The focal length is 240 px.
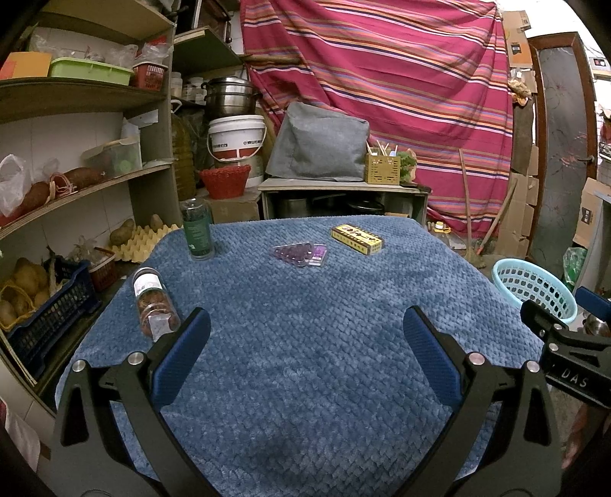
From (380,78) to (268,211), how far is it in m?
1.003

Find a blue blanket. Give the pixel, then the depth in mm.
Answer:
(306, 344), 270 mm

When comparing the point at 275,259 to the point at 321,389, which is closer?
the point at 321,389

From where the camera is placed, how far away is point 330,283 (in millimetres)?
395

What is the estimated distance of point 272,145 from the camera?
1.179 m

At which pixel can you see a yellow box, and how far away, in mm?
[357,238], 513 mm

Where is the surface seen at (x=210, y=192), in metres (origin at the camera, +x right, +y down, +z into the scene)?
(-0.403, -0.216, 0.936)

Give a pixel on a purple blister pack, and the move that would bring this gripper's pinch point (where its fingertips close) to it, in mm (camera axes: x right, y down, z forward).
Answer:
[302,254], offset (-6, -12, 347)

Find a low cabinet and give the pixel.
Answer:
(344, 195)

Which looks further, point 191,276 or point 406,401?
point 191,276

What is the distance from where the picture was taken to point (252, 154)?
1.091 meters

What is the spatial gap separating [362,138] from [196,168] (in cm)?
85.0

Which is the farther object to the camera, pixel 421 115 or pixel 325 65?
pixel 421 115

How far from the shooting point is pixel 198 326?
89 millimetres

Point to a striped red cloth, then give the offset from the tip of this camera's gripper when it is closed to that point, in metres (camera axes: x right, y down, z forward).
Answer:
(382, 77), offset (0.444, -0.995, 0.931)

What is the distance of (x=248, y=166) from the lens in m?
0.977

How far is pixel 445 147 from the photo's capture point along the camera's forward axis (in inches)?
49.32

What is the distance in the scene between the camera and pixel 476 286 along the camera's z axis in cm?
33.6

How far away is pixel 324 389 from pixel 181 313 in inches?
9.49

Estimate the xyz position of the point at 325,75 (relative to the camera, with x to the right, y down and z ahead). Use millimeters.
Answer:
(113, -944, 1081)

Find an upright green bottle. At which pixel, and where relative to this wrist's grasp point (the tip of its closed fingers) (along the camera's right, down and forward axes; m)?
(198, 229), offset (-0.217, -0.063, 0.312)

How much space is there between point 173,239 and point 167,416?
0.502 metres

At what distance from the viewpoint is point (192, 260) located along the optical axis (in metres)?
0.470
